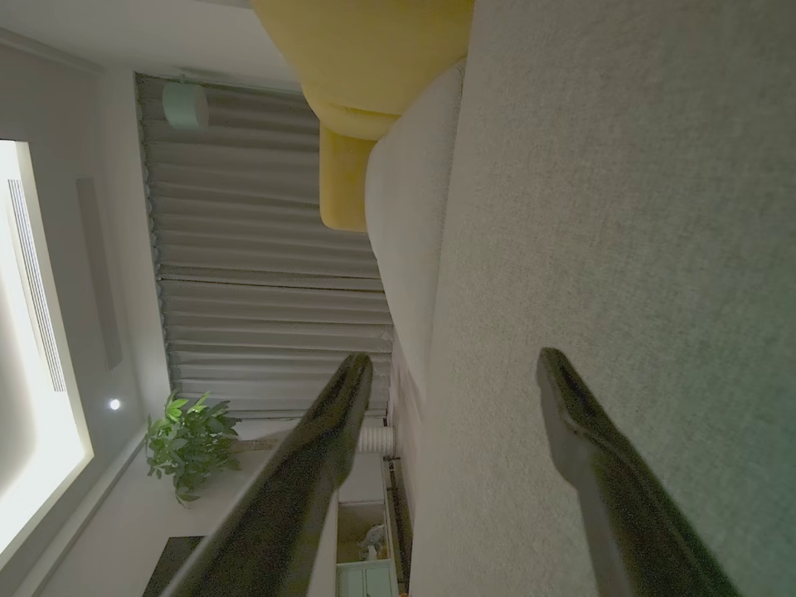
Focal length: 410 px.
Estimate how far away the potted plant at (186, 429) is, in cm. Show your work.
Physical span: about 69.7 cm
Edge pixels: (164, 407), (226, 469)
Apparent span = sqrt((226 - 164)^2 + (469 - 407)^2) = 88 px
Distance from the camera = focal length * physical span / apparent span = 410 * 69.7 / 88 = 324.7 cm
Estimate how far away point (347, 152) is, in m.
2.627
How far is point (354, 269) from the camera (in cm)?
382.6
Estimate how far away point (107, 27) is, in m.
1.782
